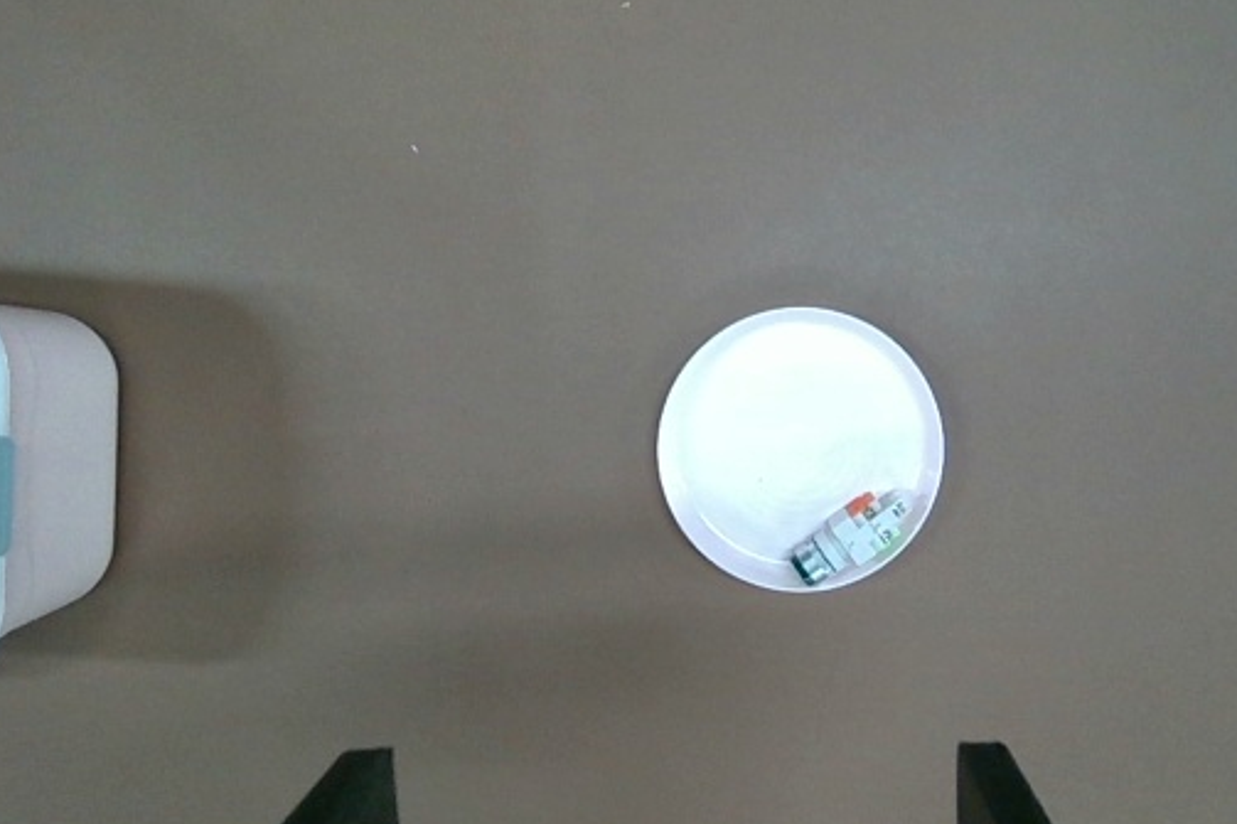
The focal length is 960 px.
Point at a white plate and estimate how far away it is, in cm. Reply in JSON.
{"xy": [798, 412], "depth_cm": 62.9}
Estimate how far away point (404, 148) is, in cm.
62.6
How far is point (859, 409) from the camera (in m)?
0.628
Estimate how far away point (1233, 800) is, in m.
0.643
